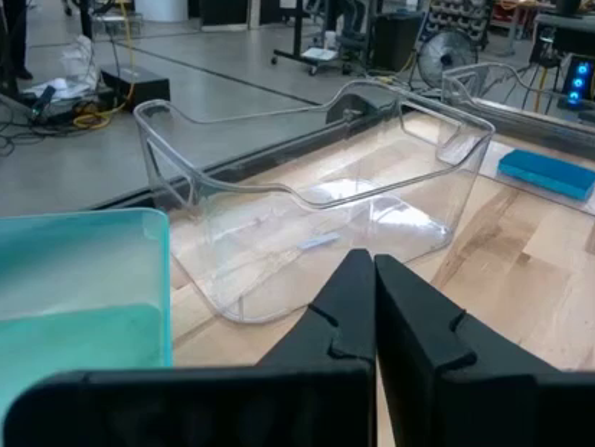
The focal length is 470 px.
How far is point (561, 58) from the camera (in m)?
0.721
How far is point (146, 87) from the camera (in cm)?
279.1
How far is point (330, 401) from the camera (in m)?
0.036
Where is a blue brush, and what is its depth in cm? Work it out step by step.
Position in the image: (540, 170)
Edges: (504, 158), (592, 187)
Size in pixels = √((592 - 504)² + (187 - 158)²) = 93 px
Real size ≈ 10.2 cm
Depth = focal length × real size / size in pixels = 470 × 10.2 / 93 = 51.5 cm
